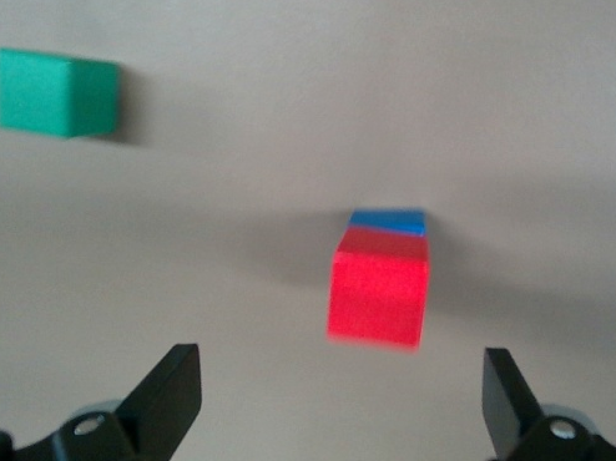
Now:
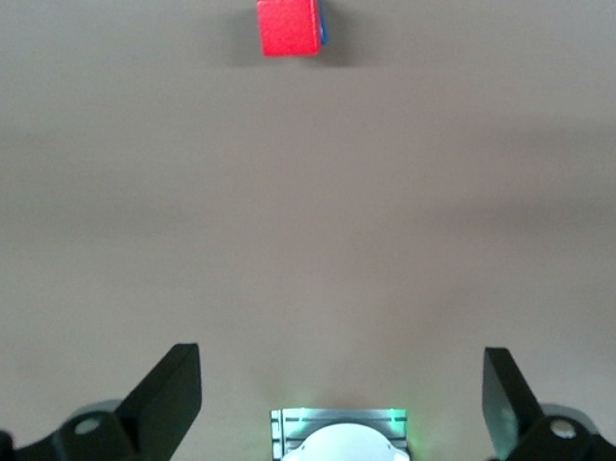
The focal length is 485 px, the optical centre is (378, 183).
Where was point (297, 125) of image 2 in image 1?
[356, 377]
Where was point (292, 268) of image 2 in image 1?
out of view
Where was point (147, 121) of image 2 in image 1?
[146, 330]
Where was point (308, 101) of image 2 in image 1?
[379, 348]
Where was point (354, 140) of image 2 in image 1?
[436, 413]
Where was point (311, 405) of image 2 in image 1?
out of view
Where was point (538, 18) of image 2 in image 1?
out of view
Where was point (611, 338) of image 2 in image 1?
out of view
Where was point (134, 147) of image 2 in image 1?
[120, 360]
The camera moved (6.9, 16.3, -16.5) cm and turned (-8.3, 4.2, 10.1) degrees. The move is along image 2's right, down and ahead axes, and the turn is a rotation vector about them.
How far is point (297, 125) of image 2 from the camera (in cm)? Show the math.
Same point in image 1: (356, 377)
Lens distortion: small
Corrected for the turn = (356, 377) rotated by (8.3, -4.2, -10.1) degrees = (349, 304)
Parallax in y = 304 − 125 = 179 px
Pixels from centre = 304 − 183 = 121 px
Depth = (focal length × move down − pixels from centre × move ahead) ÷ parallax = (485 × 16.3 − 121 × (-16.5)) ÷ 179 = (7905.5 − (-1996.5)) ÷ 179 = 9902 ÷ 179 = 55.3 cm
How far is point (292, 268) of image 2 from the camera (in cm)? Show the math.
Same point in image 1: out of view, so can't triangulate
Depth ≈ 60.9 cm
